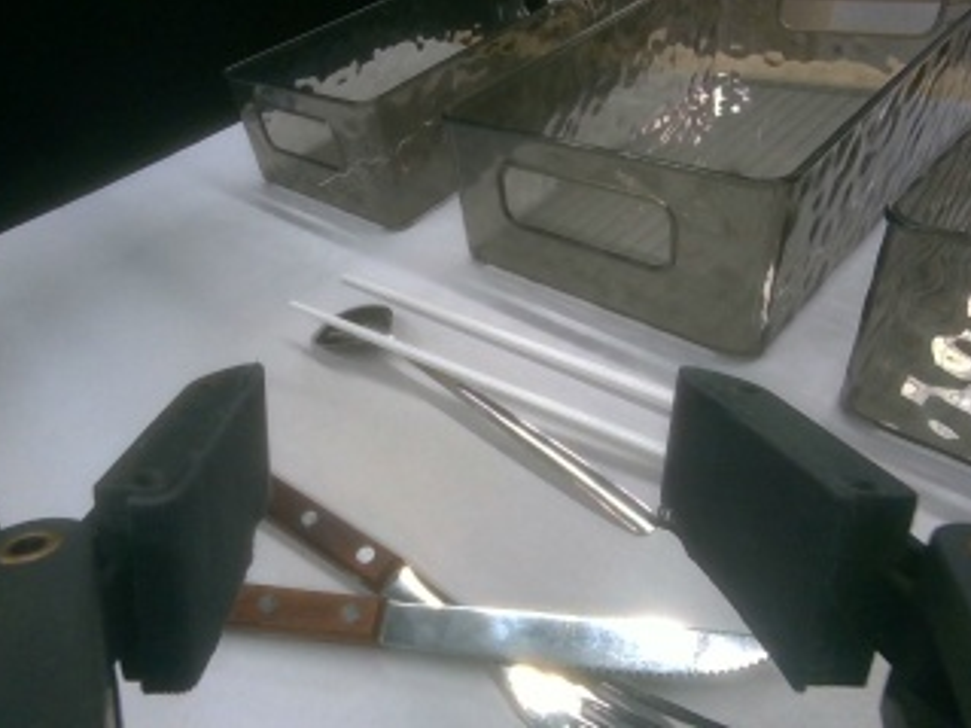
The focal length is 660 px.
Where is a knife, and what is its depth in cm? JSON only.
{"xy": [467, 632], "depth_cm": 18.8}
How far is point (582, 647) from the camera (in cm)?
18.1
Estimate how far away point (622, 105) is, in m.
0.389
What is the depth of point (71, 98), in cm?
112.1
